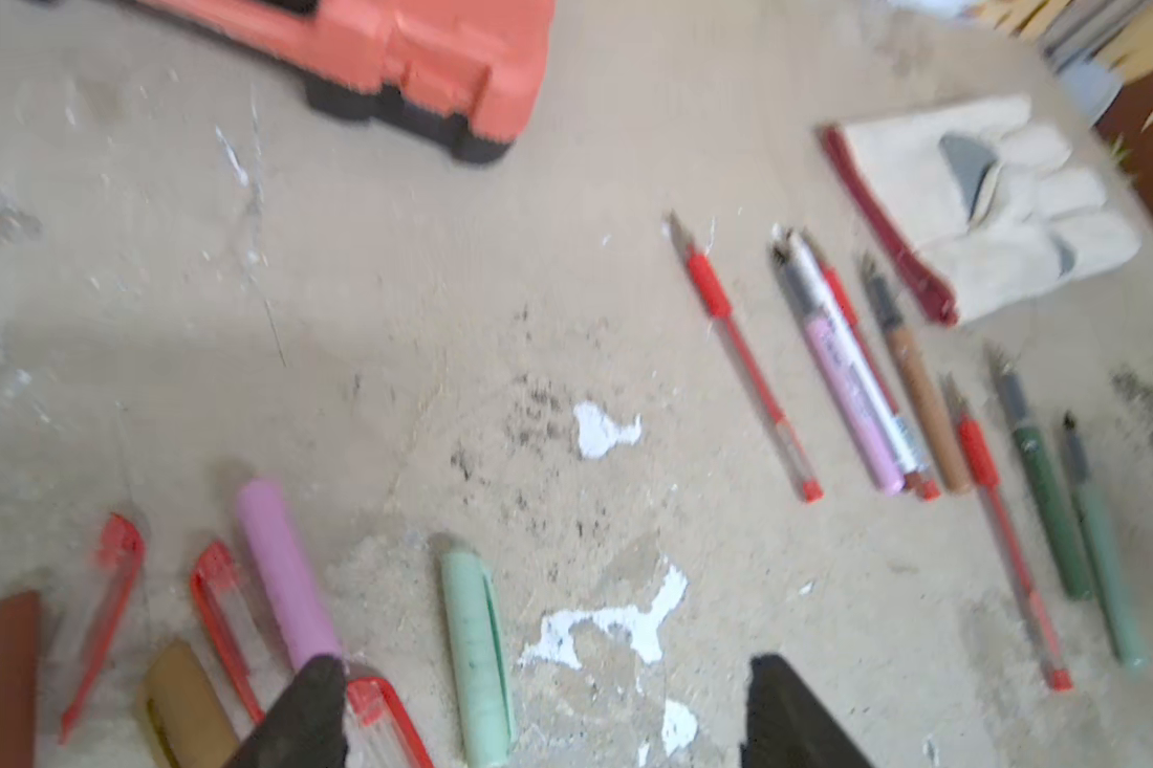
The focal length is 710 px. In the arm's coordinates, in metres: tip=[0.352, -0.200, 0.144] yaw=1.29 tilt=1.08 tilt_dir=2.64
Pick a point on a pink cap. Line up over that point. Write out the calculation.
Pink cap: pixel (261, 502)
Going straight down, the gripper lands at: (362, 753)
Error right in the picture ≈ -0.040 m
Error up in the picture ≈ 0.058 m
Picture right, in the arm's axes = (cos(yaw), sin(yaw)) = (cos(1.29), sin(1.29)) = (0.277, 0.961)
Picture up, in the arm's axes = (-sin(yaw), cos(yaw)) = (-0.961, 0.277)
Move = error right × picture right + error up × picture up = -0.040 × (0.277, 0.961) + 0.058 × (-0.961, 0.277) = (-0.067, -0.022) m
Target = tip + move = (0.352, -0.200) + (-0.067, -0.022) = (0.285, -0.222) m
Distance to move = √((-0.067)² + (-0.022)²) = 0.071 m
Lined up already (within 0.02 m)? 0.071 ≥ 0.02, so no
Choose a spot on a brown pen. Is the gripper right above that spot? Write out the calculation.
Brown pen: pixel (925, 397)
Going straight down, the gripper lands at: (362, 753)
Error right in the picture ≈ 0.256 m
Error up in the picture ≈ 0.141 m
Picture right, in the arm's axes = (cos(yaw), sin(yaw)) = (cos(1.29), sin(1.29)) = (0.277, 0.961)
Picture up, in the arm's axes = (-sin(yaw), cos(yaw)) = (-0.961, 0.277)
Move = error right × picture right + error up × picture up = 0.256 × (0.277, 0.961) + 0.141 × (-0.961, 0.277) = (-0.065, 0.285) m
Target = tip + move = (0.352, -0.200) + (-0.065, 0.285) = (0.287, 0.085) m
Distance to move = √((-0.065)² + 0.285²) = 0.292 m
Lined up (within 0.02 m)? 0.292 ≥ 0.02, so no
